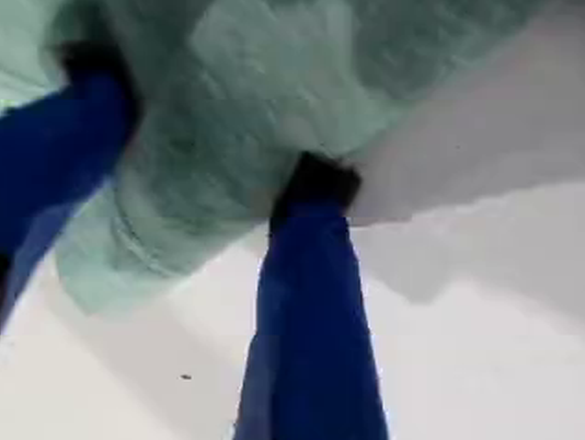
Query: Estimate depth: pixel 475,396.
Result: 6.1 inches
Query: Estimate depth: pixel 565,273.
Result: 5.2 inches
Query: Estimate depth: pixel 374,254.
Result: 5.9 inches
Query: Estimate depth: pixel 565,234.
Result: 5.0 inches
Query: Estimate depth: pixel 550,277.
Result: 5.2 inches
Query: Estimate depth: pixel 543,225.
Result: 5.1 inches
